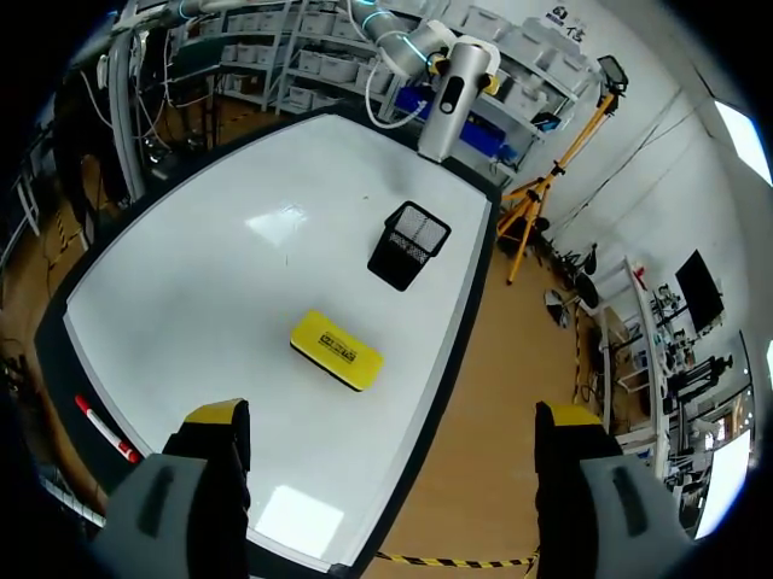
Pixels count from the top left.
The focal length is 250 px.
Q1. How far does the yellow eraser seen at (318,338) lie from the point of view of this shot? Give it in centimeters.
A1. 28.2 cm

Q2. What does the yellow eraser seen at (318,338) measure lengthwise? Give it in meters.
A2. 0.108 m

